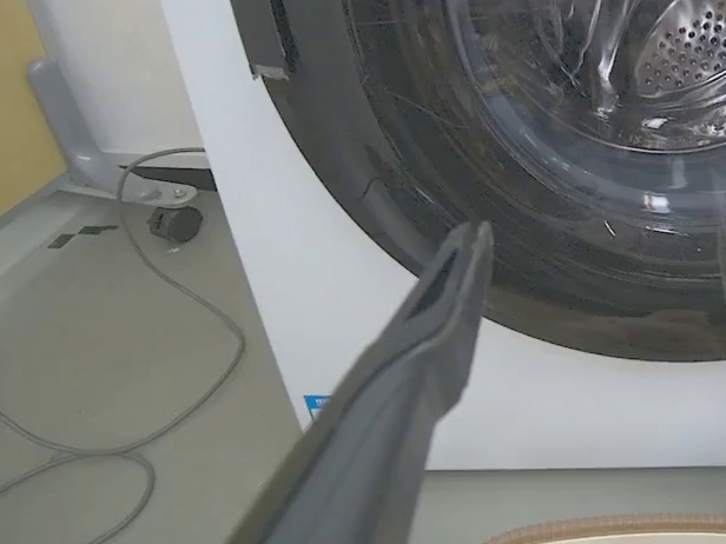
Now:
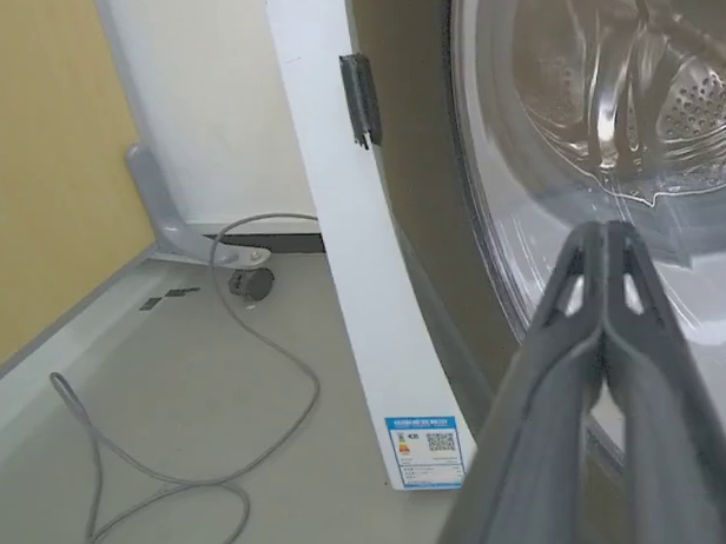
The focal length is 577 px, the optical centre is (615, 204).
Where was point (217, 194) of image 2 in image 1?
[138, 119]
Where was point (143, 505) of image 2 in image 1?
[31, 475]
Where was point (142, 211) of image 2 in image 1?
[48, 136]
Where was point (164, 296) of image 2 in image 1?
[77, 233]
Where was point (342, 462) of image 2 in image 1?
[263, 434]
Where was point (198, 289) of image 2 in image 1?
[116, 227]
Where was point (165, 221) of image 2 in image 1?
[77, 149]
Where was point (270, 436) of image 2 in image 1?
[183, 400]
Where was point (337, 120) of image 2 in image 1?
[224, 35]
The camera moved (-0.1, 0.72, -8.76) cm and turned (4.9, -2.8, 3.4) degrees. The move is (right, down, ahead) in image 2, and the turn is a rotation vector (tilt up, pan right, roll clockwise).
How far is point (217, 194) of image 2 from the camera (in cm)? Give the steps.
Same point in image 1: (138, 119)
Lens distortion: too large to triangulate
Estimated depth ≈ 101.8 cm
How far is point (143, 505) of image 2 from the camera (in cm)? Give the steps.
Same point in image 1: (31, 475)
Lens distortion: too large to triangulate
Estimated depth ≈ 63.5 cm
